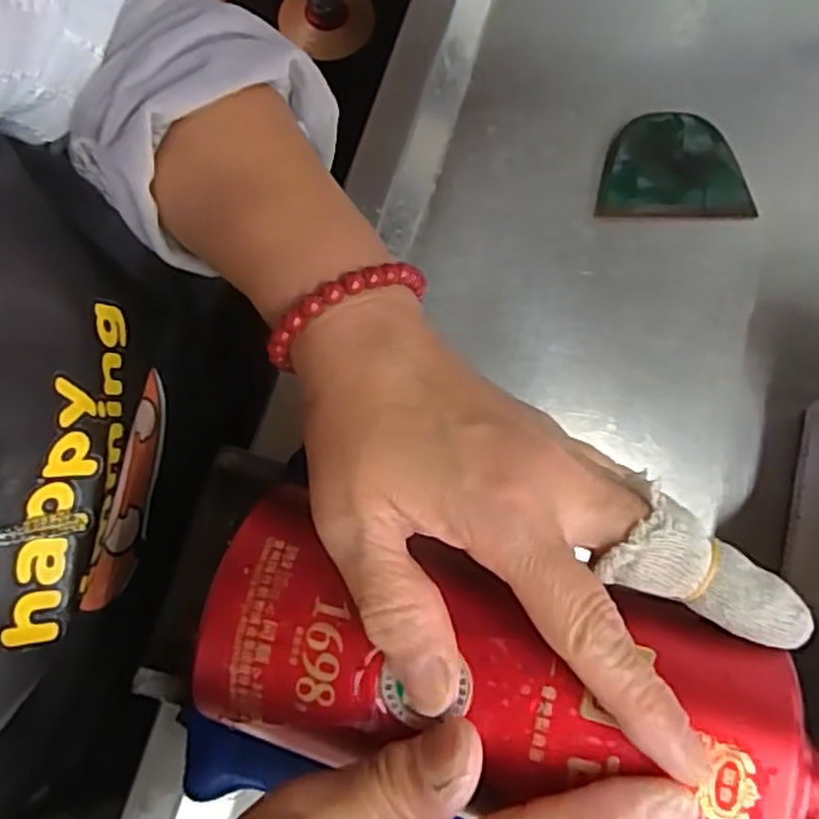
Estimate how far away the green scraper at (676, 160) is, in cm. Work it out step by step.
Opposite edges: (594, 211), (758, 212)
Real size: about 8.8 cm
Apparent size = sqrt((758 - 594)^2 + (212 - 211)^2) = 164 px
Focal length: about 740 px
Distance = focal length * real size / apparent size = 740 * 8.8 / 164 = 39.7 cm
